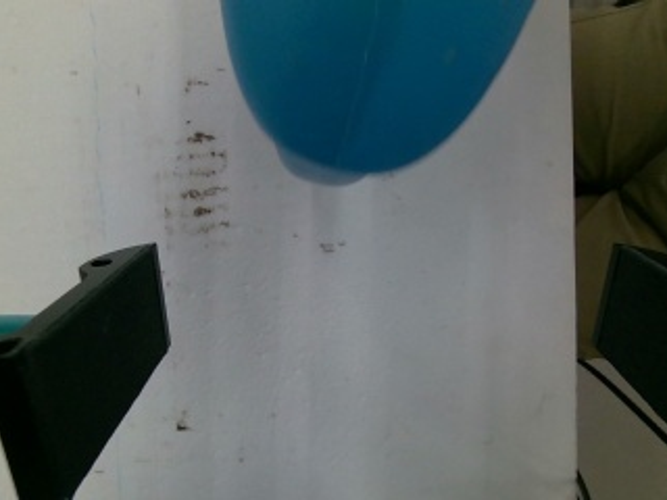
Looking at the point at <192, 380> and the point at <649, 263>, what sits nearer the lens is the point at <649, 263>.
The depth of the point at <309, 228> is 0.279 m.
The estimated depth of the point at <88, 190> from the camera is 0.272 m.
